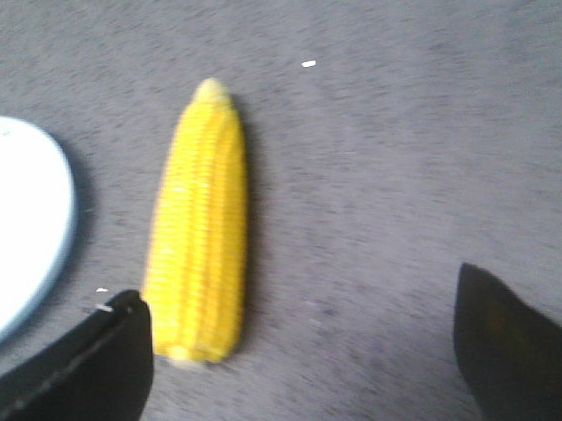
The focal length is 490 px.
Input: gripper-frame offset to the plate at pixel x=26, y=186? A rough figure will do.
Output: In the tool frame, the offset from the fingertips to the plate at pixel x=26, y=186 is 19 cm left, 5 cm down and 22 cm forward.
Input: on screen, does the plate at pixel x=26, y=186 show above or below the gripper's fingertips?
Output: The plate at pixel x=26, y=186 appears above the gripper's fingertips in the shot.
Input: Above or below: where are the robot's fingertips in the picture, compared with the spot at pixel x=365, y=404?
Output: In the picture, the robot's fingertips are above the spot at pixel x=365, y=404.
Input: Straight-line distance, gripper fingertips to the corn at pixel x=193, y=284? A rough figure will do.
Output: The distance separating the corn at pixel x=193, y=284 from the fingertips is 14 cm.
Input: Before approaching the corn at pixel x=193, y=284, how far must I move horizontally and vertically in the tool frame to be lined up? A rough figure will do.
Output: Aligning the claw with the corn at pixel x=193, y=284 in the end effector's frame takes 6 cm left and 6 cm down.
